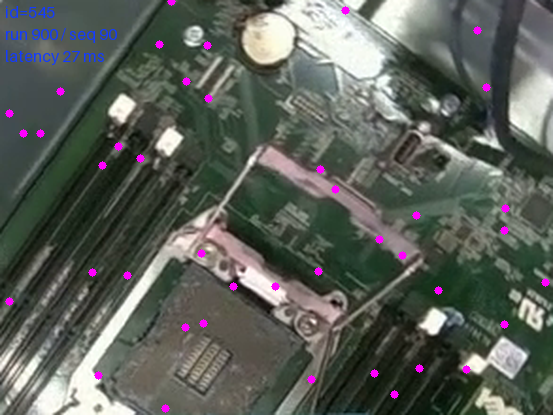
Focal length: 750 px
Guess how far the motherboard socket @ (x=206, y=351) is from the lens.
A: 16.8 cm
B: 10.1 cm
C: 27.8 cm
C
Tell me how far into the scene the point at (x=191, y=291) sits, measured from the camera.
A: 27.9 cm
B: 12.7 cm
A
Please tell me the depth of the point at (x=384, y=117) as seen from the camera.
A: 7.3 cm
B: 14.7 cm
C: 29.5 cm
C
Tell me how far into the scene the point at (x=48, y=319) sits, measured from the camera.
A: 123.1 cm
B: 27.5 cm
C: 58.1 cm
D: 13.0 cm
B
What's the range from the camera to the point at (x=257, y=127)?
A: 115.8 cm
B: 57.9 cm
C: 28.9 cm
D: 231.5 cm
C
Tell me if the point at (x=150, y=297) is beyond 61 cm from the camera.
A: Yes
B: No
B
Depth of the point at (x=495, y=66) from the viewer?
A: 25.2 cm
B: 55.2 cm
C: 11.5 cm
A
